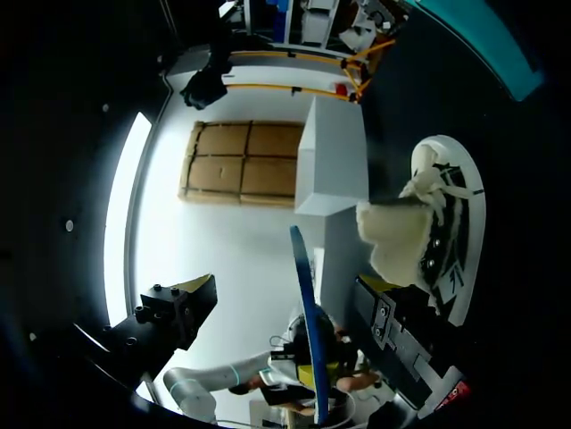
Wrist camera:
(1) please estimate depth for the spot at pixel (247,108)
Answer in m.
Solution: That's 1.752 m.
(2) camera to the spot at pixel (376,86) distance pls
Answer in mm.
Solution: Its depth is about 355 mm.
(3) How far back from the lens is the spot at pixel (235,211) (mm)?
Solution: I'd say 1599 mm.
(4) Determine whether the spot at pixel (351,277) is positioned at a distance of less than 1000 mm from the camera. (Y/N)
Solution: Y
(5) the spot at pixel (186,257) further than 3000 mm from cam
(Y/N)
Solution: N
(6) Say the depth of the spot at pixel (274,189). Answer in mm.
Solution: I'd estimate 1538 mm.
